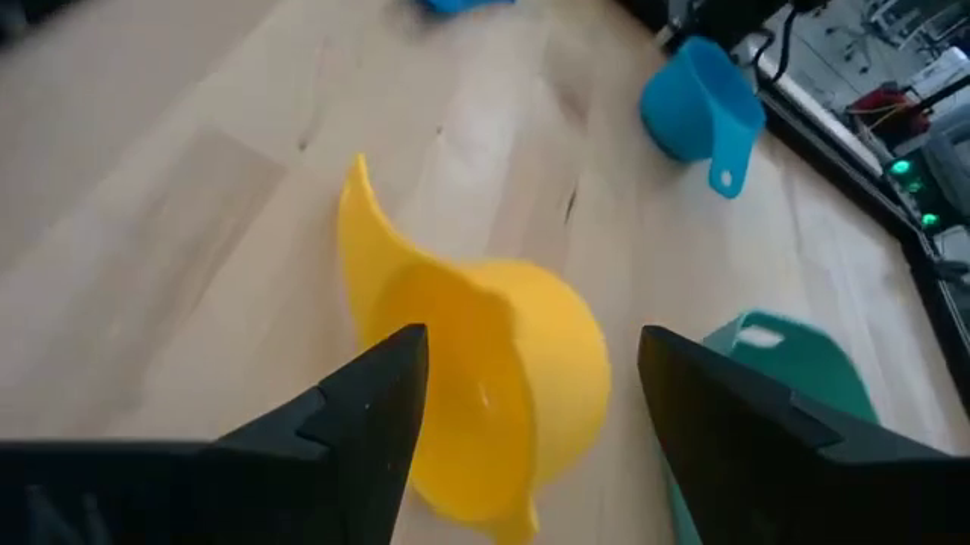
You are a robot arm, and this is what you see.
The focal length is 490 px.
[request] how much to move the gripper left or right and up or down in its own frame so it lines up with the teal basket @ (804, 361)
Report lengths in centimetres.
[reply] Right 16.3 cm and down 8.4 cm.
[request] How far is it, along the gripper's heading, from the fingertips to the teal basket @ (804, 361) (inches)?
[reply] 5.3 in.
